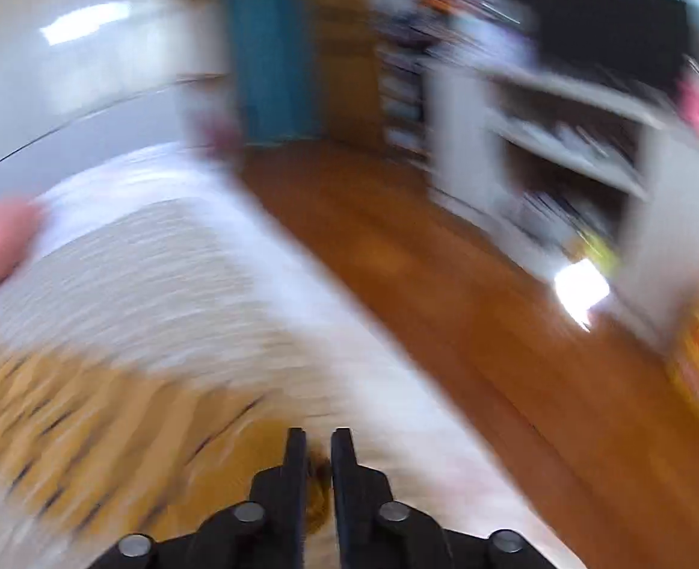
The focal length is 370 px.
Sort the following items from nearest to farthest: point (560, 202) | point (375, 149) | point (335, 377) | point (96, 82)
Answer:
point (335, 377) < point (560, 202) < point (96, 82) < point (375, 149)

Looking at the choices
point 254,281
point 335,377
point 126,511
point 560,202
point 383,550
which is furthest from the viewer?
point 560,202

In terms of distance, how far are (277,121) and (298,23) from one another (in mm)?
899

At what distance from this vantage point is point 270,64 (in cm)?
251.5

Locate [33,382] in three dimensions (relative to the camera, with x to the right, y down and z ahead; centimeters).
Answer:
(-29.4, 8.0, 24.2)

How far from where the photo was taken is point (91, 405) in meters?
0.22

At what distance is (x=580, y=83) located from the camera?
822 millimetres

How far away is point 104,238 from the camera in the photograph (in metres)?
0.47

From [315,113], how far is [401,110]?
3.763 feet

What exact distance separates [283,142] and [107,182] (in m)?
2.32

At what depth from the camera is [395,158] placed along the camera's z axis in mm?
2262

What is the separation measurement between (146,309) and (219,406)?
15.3cm

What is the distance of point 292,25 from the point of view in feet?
8.01

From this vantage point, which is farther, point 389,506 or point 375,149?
point 375,149

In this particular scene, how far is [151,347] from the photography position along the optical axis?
271 mm

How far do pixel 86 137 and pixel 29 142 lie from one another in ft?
1.13

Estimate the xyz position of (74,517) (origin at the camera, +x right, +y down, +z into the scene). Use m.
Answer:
(-0.169, 0.139, 0.146)

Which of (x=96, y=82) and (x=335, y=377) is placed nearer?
(x=335, y=377)

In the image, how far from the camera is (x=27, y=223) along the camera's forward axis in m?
0.51

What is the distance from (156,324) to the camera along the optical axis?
293 mm

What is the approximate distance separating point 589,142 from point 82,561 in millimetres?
1331

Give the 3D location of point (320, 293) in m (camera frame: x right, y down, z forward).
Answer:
(-0.024, 0.008, 0.314)

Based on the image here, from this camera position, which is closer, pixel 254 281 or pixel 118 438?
pixel 118 438
